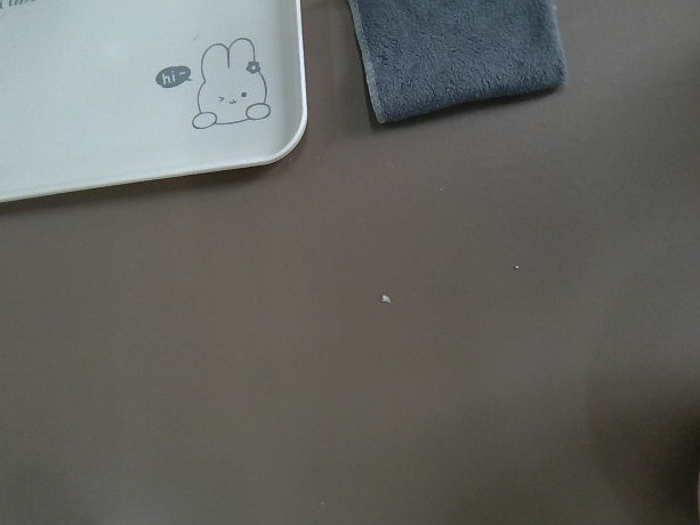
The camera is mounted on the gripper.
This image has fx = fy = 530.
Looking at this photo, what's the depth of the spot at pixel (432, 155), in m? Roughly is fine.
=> 0.34 m
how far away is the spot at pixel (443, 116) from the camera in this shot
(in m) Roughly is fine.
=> 0.34 m
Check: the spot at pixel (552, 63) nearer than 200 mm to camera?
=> no
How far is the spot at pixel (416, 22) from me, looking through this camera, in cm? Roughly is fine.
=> 34 cm
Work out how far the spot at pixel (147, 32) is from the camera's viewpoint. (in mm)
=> 402 mm
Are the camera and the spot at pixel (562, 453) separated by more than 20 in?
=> no
